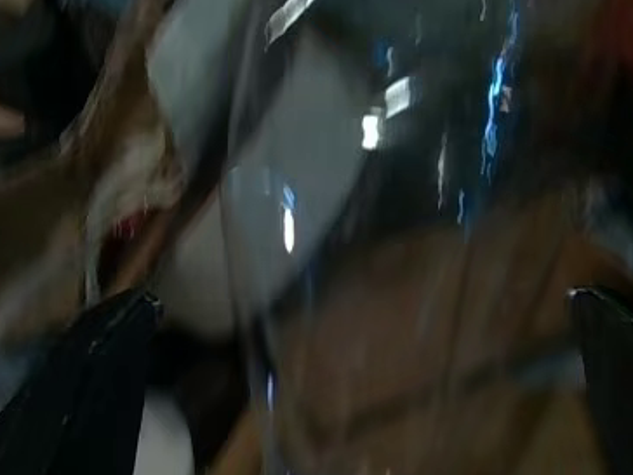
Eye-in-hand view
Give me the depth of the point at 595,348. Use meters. 0.10 m
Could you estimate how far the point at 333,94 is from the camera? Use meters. 0.13 m
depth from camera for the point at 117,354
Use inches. 3 in
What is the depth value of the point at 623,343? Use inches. 4 in
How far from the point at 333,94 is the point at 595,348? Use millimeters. 60 mm
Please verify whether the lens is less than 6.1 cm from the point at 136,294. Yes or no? no
